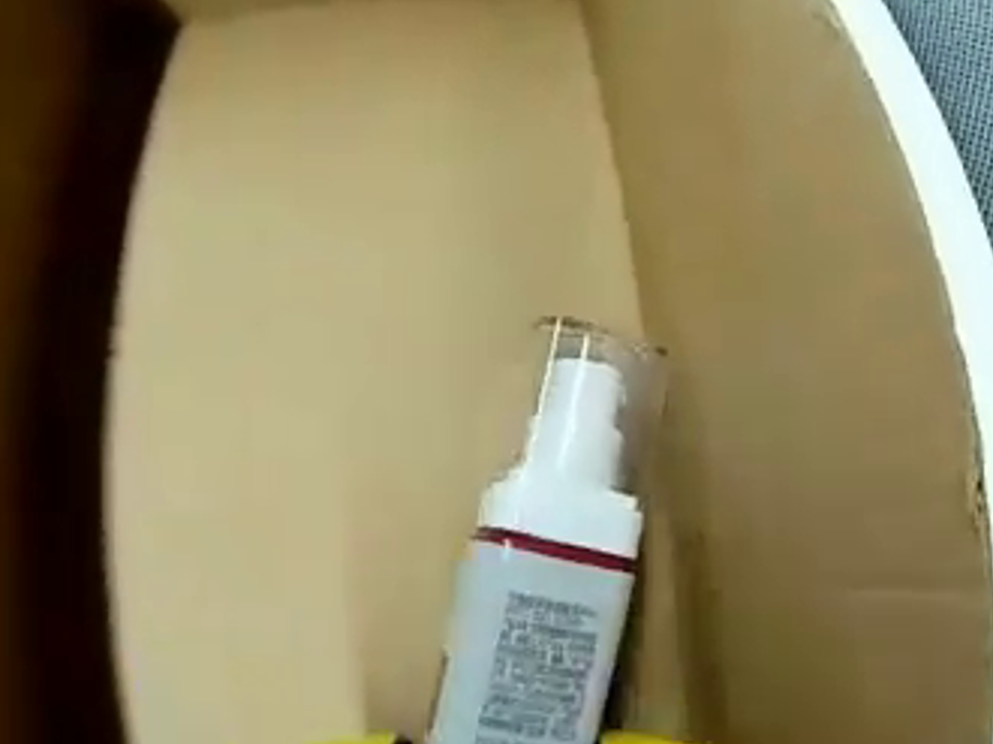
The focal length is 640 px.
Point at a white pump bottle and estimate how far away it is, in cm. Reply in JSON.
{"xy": [525, 706], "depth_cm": 9.7}
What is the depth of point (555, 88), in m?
0.15
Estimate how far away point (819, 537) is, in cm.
7.9
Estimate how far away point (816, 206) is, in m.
0.07
